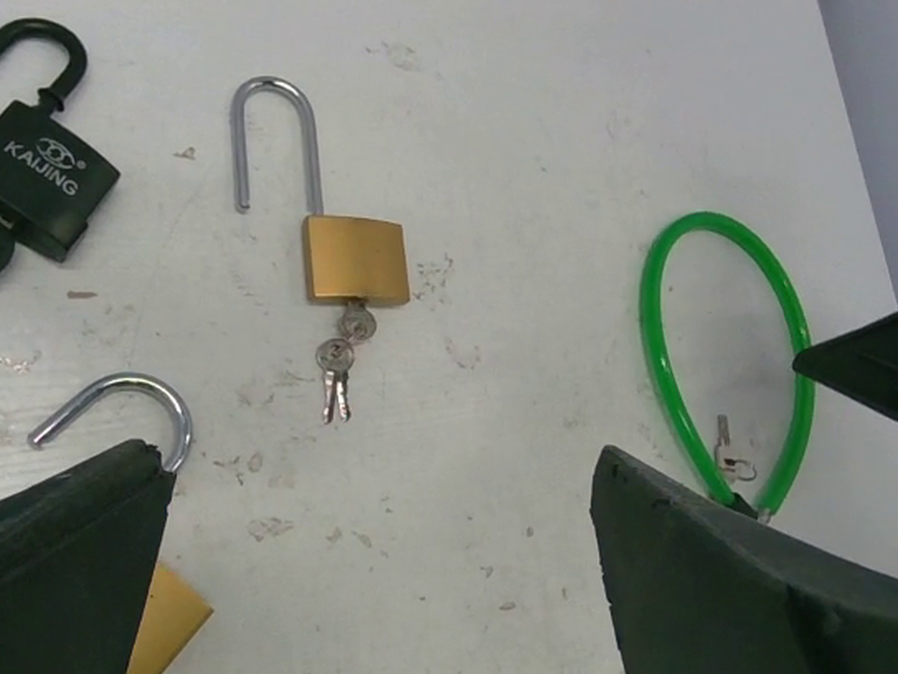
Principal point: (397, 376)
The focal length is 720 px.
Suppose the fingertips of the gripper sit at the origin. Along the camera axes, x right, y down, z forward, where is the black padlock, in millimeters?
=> (-151, -101, 151)
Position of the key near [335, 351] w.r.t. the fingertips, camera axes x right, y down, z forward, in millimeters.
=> (-27, -30, 231)
